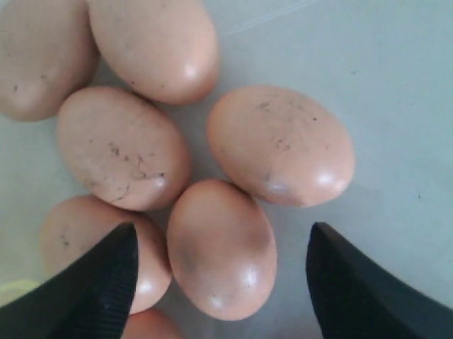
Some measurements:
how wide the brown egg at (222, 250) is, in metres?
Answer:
Around 0.041 m.
